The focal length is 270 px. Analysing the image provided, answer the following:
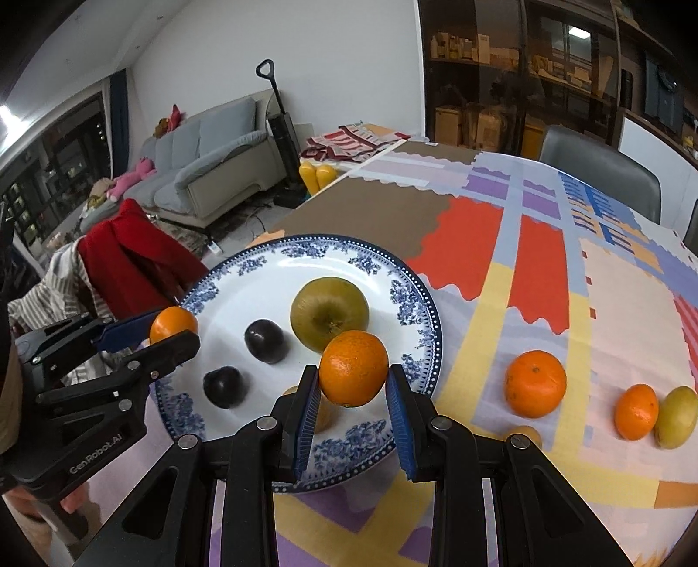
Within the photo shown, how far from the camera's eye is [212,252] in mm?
1612

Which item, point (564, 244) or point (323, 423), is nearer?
point (323, 423)

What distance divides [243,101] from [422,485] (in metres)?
2.28

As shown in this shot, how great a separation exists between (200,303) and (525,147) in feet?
3.94

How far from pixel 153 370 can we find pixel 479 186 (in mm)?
423

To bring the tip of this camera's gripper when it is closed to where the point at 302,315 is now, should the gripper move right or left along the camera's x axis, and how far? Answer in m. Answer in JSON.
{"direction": "left", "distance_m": 0.031}

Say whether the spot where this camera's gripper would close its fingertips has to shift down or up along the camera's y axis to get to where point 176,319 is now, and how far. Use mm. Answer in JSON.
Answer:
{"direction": "up", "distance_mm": 25}

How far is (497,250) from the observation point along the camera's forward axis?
240 mm

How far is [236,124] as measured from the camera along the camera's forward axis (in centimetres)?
158.3

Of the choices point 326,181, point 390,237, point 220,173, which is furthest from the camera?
point 220,173

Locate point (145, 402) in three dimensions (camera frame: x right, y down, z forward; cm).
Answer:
(-9.8, 4.8, 9.2)

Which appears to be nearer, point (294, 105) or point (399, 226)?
point (399, 226)

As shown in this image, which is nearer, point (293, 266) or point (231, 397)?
point (231, 397)

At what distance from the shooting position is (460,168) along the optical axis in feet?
1.30

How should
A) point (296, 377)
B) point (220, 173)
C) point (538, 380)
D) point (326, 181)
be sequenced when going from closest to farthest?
point (538, 380), point (296, 377), point (326, 181), point (220, 173)

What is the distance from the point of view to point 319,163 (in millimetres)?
1106

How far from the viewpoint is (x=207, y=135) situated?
1.77 meters

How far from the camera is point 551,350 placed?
0.525 feet

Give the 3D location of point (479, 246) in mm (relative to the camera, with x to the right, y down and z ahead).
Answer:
(127, -55, 247)

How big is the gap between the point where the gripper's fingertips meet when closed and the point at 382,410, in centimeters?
3.3

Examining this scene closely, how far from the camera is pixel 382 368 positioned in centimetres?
11.0

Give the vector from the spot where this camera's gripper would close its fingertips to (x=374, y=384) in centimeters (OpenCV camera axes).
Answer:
(0.8, -0.2, -2.1)

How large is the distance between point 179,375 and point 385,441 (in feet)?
0.50

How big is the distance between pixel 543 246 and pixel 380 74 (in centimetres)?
149.3

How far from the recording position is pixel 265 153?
5.459 feet

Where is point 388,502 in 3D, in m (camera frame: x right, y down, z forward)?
(0.019, 0.109, 0.114)

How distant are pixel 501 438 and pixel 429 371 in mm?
64
